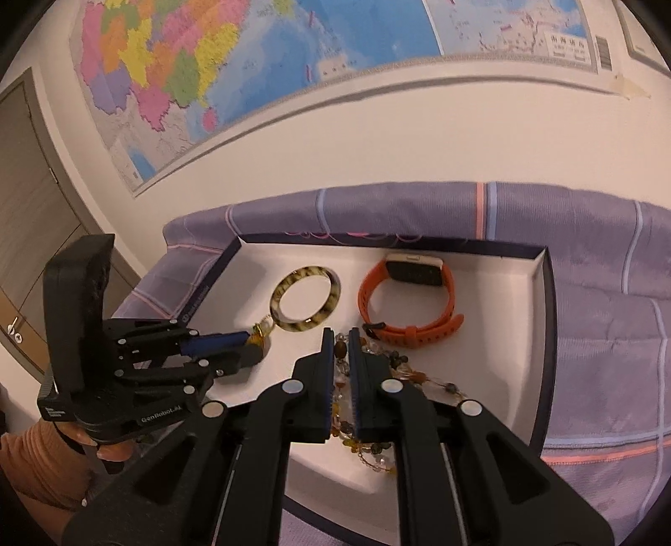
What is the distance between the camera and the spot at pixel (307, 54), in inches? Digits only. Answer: 6.6
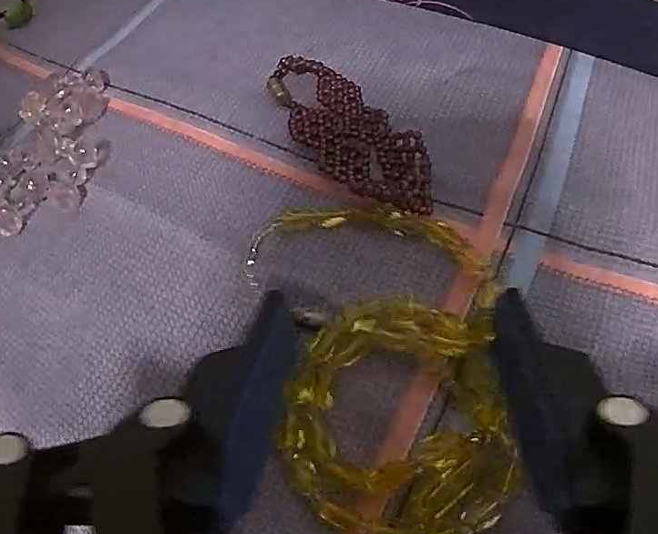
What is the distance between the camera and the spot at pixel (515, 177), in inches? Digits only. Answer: 5.8
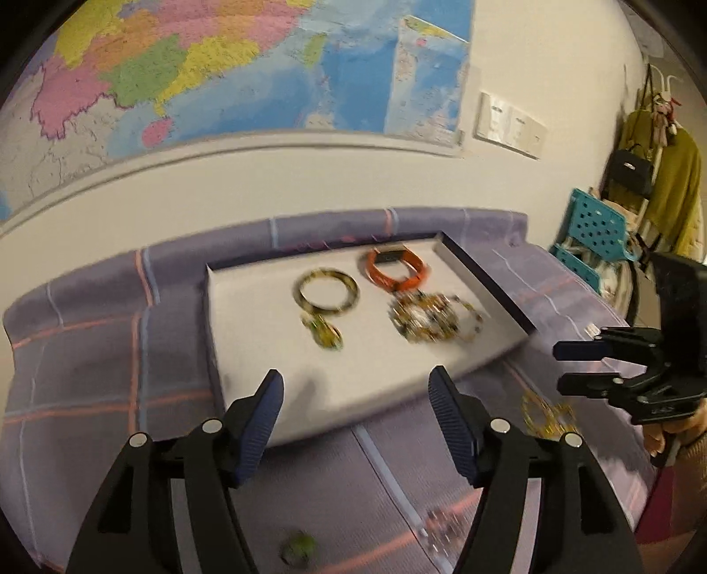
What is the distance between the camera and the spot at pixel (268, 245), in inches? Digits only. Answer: 12.4
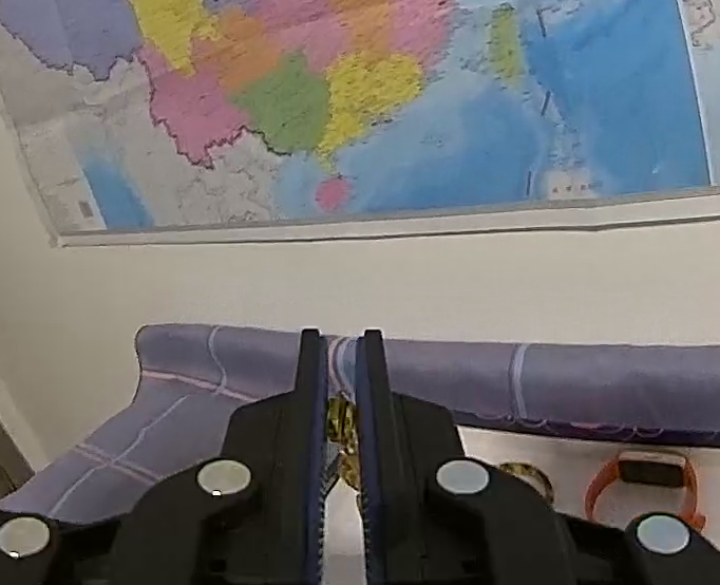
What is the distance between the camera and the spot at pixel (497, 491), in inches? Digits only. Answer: 3.1
